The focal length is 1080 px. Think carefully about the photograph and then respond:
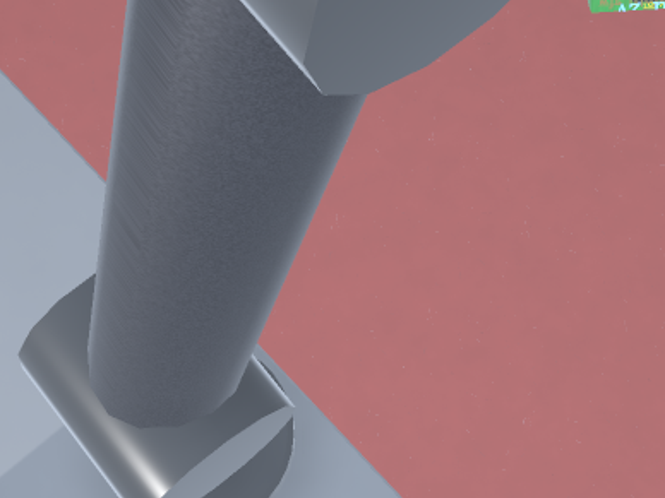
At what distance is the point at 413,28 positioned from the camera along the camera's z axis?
25.5 cm

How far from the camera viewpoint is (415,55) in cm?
27.0

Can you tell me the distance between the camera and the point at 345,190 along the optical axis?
1780 millimetres

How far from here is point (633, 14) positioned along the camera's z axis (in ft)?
6.163

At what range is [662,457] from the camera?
1.643m

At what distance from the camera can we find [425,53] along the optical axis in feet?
0.899
